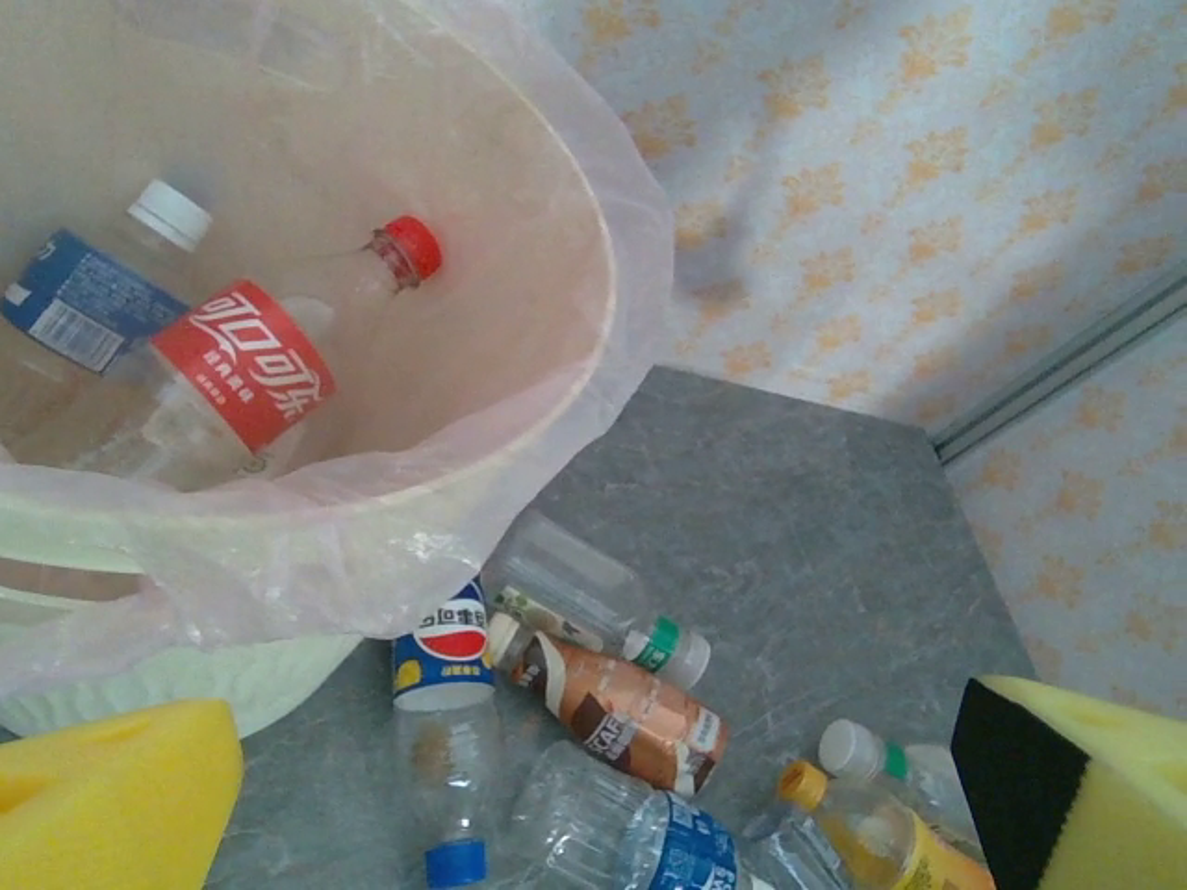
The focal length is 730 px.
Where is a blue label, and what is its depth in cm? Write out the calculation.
Pixel: (76, 301)
Endpoints: (61, 354), (120, 263)
Size in pixels = √((120 − 61)² + (354 − 263)²) = 108 px
Physical size ≈ 4.6 cm
Depth = focal length × physical size / size in pixels = 730 × 4.6 / 108 = 31.1 cm
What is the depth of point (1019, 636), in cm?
75.1
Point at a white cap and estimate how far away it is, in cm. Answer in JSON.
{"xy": [162, 208], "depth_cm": 33.1}
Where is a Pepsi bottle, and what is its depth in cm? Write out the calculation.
Pixel: (442, 677)
Endpoints: (397, 743), (500, 731)
Size in pixels = √((500 − 397)² + (743 − 731)²) = 104 px
Physical size ≈ 5.7 cm
Depth = focal length × physical size / size in pixels = 730 × 5.7 / 104 = 40.0 cm
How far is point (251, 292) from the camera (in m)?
0.293
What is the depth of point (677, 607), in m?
0.571
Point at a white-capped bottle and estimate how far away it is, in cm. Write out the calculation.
Pixel: (553, 583)
Endpoints: (579, 644), (626, 566)
Size in pixels = √((626 − 579)² + (644 − 566)²) = 91 px
Physical size ≈ 6.0 cm
Depth = focal length × physical size / size in pixels = 730 × 6.0 / 91 = 48.1 cm
